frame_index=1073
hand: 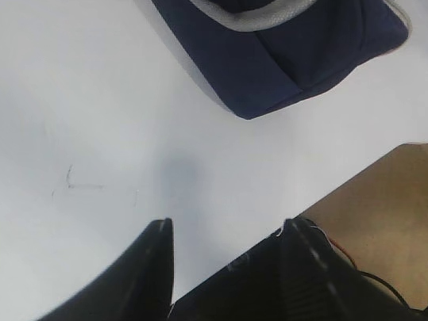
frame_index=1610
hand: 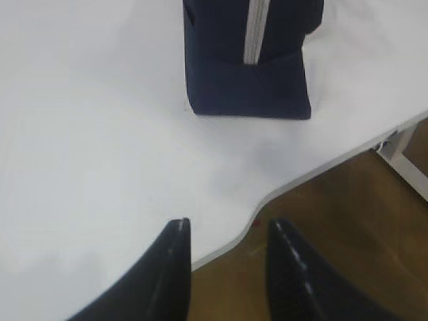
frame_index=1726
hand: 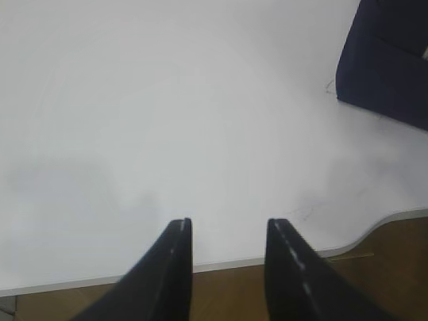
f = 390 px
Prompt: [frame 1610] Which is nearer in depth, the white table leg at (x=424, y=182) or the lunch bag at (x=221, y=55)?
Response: The lunch bag, it seems.

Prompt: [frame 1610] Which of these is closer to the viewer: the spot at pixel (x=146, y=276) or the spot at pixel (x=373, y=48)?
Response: That would be the spot at pixel (x=146, y=276).

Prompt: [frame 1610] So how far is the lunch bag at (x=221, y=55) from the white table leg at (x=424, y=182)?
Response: That's roughly 97.5 cm.

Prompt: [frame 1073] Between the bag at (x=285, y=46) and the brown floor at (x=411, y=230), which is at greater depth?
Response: That's the brown floor.

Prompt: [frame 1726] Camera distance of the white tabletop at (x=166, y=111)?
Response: 43.6 cm from the camera.

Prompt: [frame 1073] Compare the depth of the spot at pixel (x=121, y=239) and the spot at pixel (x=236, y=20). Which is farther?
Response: It's the spot at pixel (x=121, y=239).

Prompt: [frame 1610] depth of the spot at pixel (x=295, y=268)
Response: I'd say 8.8 cm.

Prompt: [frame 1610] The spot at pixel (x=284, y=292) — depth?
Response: I'd estimate 9.4 cm.

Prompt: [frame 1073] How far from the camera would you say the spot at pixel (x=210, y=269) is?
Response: Approximately 39.9 cm.

